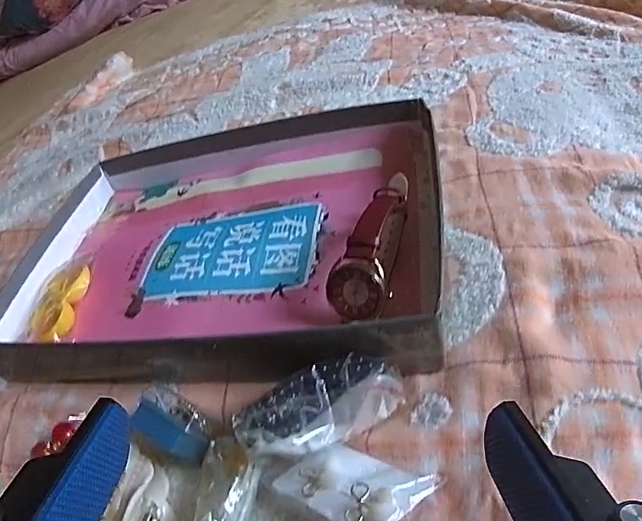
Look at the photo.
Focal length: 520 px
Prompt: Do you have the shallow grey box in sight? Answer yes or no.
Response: Yes

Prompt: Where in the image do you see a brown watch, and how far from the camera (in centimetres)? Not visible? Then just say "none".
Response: <373, 256>, 26.5 cm

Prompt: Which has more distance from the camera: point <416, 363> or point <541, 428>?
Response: Point <416, 363>

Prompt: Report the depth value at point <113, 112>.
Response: ~66.2 cm

